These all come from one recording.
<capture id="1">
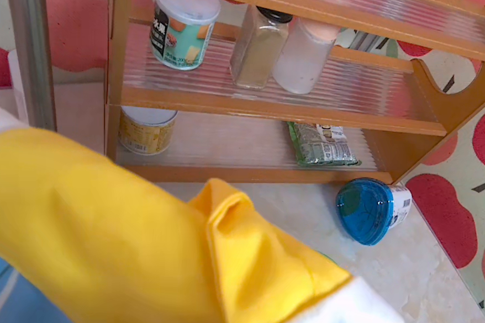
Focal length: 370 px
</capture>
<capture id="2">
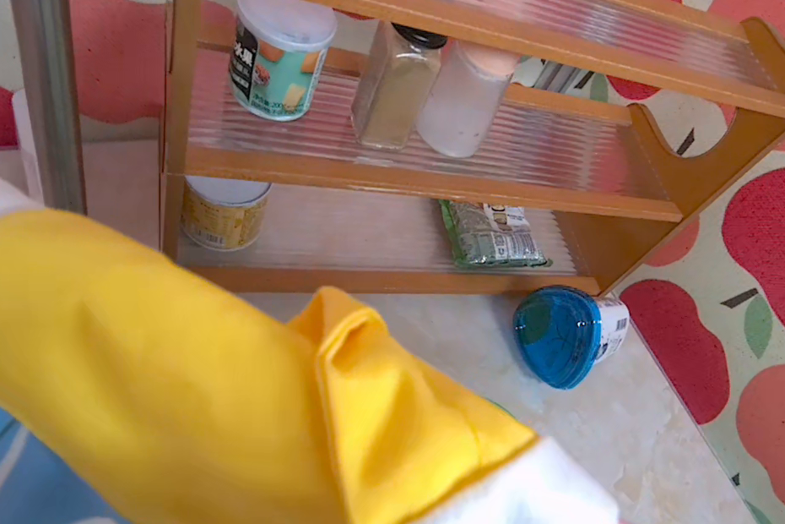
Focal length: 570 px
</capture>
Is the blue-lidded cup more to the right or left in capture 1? right
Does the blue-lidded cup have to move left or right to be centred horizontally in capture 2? left
